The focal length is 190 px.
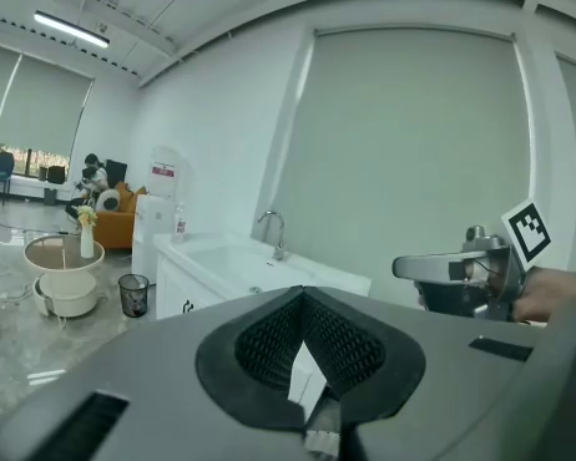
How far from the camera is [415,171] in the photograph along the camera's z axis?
0.89 m

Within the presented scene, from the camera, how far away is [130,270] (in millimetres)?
1817

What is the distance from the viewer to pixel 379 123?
96.8 cm

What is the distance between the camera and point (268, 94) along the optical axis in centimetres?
117.6

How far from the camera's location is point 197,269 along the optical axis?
29.72 inches

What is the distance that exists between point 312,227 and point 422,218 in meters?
0.66

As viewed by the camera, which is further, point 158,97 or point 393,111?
point 158,97

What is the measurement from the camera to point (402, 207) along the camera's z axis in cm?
94.9

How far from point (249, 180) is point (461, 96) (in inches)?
59.39

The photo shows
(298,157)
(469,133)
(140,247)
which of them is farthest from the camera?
(140,247)

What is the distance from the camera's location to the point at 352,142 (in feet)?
3.49

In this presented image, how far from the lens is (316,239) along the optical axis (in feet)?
3.99

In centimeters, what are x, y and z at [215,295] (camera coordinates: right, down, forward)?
(-29.1, 26.8, 73.6)

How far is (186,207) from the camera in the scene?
66.65 inches

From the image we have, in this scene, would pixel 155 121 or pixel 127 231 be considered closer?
pixel 127 231

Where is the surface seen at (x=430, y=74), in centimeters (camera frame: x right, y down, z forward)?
(92.3, -97.1, 75.4)

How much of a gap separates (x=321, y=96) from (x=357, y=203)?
841 millimetres

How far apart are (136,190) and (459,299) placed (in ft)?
11.94

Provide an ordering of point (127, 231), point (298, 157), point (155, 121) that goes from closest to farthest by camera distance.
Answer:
point (298, 157), point (127, 231), point (155, 121)

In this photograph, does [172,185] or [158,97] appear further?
[158,97]

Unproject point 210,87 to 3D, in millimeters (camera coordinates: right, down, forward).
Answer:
(-858, -1470, 1565)

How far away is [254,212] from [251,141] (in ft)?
1.73

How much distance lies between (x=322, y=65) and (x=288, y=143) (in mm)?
723
